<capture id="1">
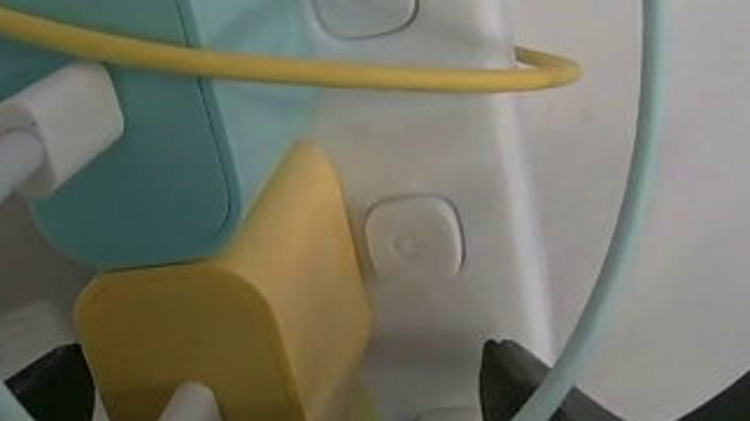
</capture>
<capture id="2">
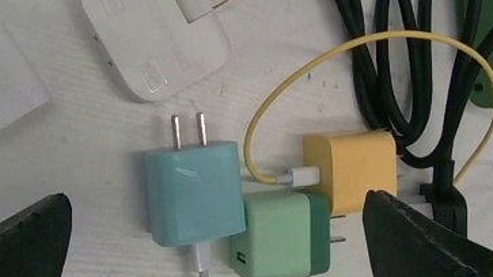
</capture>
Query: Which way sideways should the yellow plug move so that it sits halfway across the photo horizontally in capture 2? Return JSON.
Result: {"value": "left"}
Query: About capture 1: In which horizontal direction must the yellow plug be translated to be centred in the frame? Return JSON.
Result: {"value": "right"}
